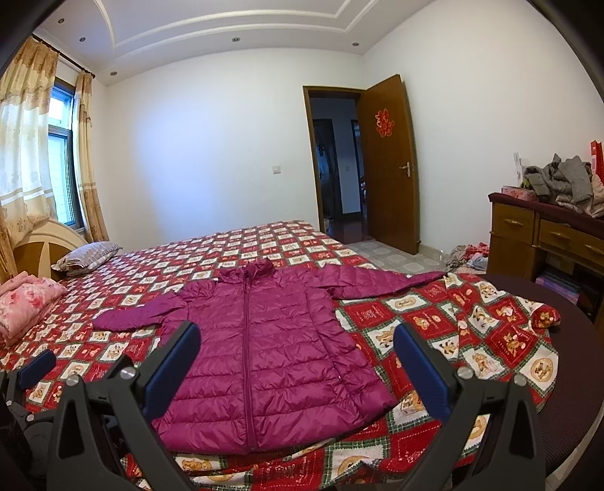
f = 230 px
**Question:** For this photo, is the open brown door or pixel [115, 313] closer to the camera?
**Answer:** pixel [115, 313]

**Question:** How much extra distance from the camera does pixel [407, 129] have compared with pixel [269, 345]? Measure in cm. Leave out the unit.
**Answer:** 149.3

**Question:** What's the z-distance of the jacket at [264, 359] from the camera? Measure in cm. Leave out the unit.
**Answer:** 39.4

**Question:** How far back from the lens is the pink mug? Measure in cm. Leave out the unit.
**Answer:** not in view

